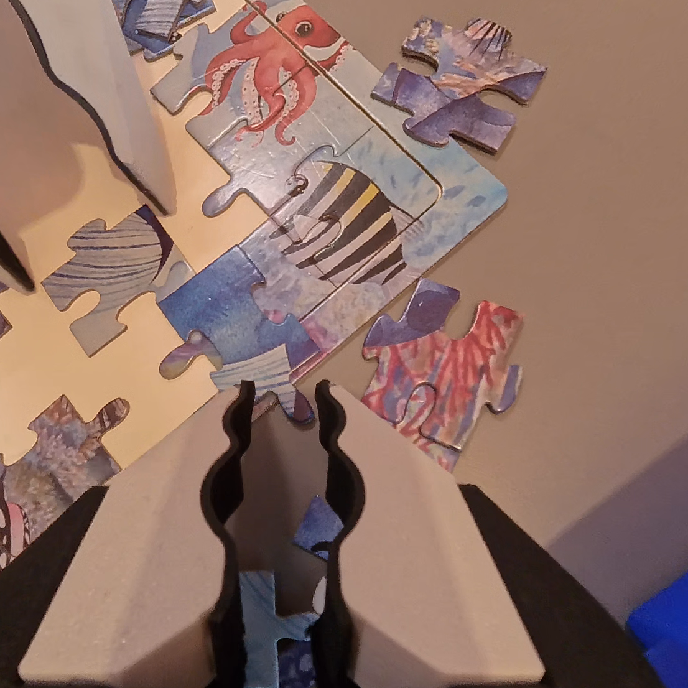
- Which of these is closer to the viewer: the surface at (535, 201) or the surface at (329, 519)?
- The surface at (329, 519) is closer.
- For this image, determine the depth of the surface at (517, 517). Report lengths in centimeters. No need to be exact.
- The camera is 15 centimeters from the surface at (517, 517).
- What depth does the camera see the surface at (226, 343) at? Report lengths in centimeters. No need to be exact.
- It's 17 centimeters away.
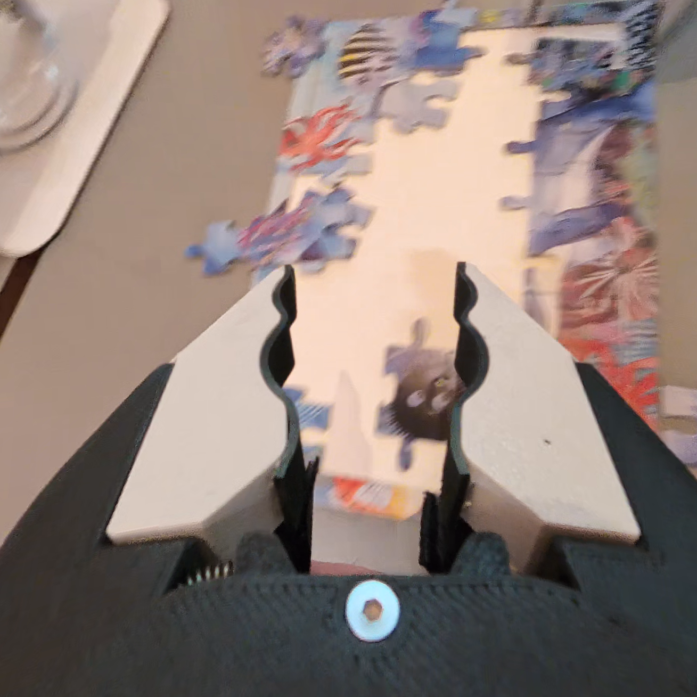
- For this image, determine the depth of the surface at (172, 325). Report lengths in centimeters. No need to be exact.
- The camera is 27 centimeters from the surface at (172, 325).
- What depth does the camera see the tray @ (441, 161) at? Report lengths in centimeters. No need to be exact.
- It's 24 centimeters away.
